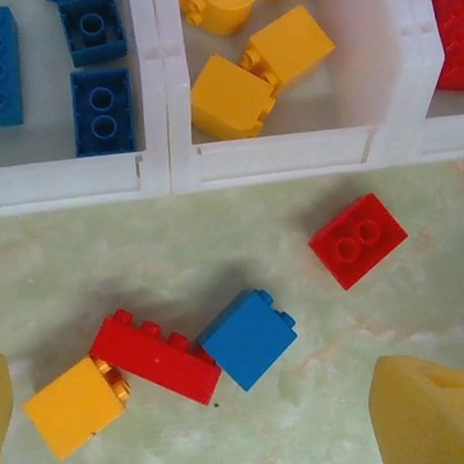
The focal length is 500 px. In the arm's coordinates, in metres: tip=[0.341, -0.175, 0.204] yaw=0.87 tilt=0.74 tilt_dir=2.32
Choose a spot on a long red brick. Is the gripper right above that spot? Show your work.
Long red brick: at (156, 355)
Where the gripper would land: (157, 321)
Offset right in the image ~ -0.001 m
Offset up in the image ~ -0.016 m
Image right, in the arm's axes = (cos(yaw), sin(yaw)) = (cos(0.87), sin(0.87)) = (0.645, 0.764)
Image up, in the arm's axes = (-sin(yaw), cos(yaw)) = (-0.764, 0.645)
Move = offset right * image right + offset up * image up = -0.001 * (0.645, 0.764) + (-0.016) * (-0.764, 0.645) = (0.012, -0.011) m
Target = tip + move = (0.341, -0.175) + (0.012, -0.011) = (0.353, -0.186) m
Distance to move = sqrt(0.012**2 + (-0.011)**2) = 0.016 m
Lined up (within 0.02 m)? 0.016 < 0.02, so yes
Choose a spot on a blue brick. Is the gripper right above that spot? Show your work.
Blue brick: at (249, 337)
Where the gripper would land: (157, 321)
Offset right in the image ~ 0.045 m
Offset up in the image ~ -0.007 m
Image right, in the arm's axes = (cos(yaw), sin(yaw)) = (cos(0.87), sin(0.87)) = (0.645, 0.764)
Image up, in the arm's axes = (-sin(yaw), cos(yaw)) = (-0.764, 0.645)
Move = offset right * image right + offset up * image up = 0.045 * (0.645, 0.764) + (-0.007) * (-0.764, 0.645) = (0.034, 0.030) m
Target = tip + move = (0.341, -0.175) + (0.034, 0.030) = (0.375, -0.145) m
Distance to move = sqrt(0.034**2 + 0.030**2) = 0.045 m
Lined up (within 0.02 m)? 0.045 >= 0.02, so no
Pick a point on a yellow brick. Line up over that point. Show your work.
Yellow brick: at (74, 403)
Where the gripper would land: (157, 321)
Offset right in the image ~ -0.038 m
Offset up in the image ~ -0.039 m
Image right, in the arm's axes = (cos(yaw), sin(yaw)) = (cos(0.87), sin(0.87)) = (0.645, 0.764)
Image up, in the arm's axes = (-sin(yaw), cos(yaw)) = (-0.764, 0.645)
Move = offset right * image right + offset up * image up = -0.038 * (0.645, 0.764) + (-0.039) * (-0.764, 0.645) = (0.005, -0.054) m
Target = tip + move = (0.341, -0.175) + (0.005, -0.054) = (0.346, -0.229) m
Distance to move = sqrt(0.005**2 + (-0.054)**2) = 0.054 m
Lined up to begin with (within 0.02 m)? 0.054 >= 0.02, so no
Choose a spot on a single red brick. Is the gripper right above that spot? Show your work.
Single red brick: at (357, 240)
Where the gripper would land: (157, 321)
Offset right in the image ~ 0.109 m
Offset up in the image ~ 0.044 m
Image right, in the arm's axes = (cos(yaw), sin(yaw)) = (cos(0.87), sin(0.87)) = (0.645, 0.764)
Image up, in the arm's axes = (-sin(yaw), cos(yaw)) = (-0.764, 0.645)
Move = offset right * image right + offset up * image up = 0.109 * (0.645, 0.764) + 0.044 * (-0.764, 0.645) = (0.037, 0.112) m
Target = tip + move = (0.341, -0.175) + (0.037, 0.112) = (0.378, -0.063) m
Distance to move = sqrt(0.037**2 + 0.112**2) = 0.118 m
Lined up (within 0.02 m)? 0.118 >= 0.02, so no
